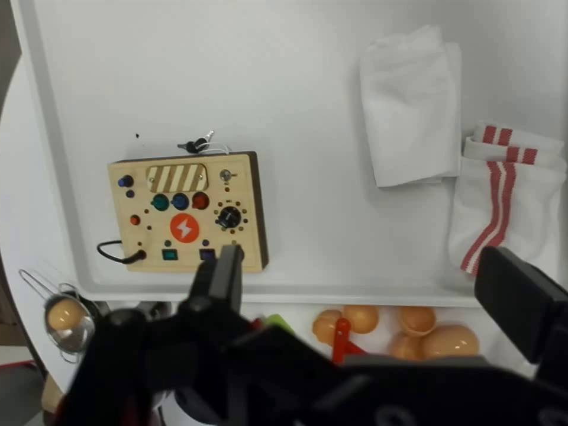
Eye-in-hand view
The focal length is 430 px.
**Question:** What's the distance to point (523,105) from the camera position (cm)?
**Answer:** 46.1 cm

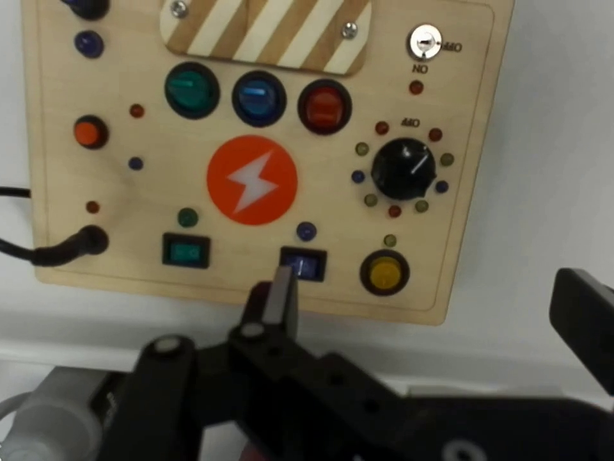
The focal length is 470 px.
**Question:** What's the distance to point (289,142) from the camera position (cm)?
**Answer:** 19.9 cm

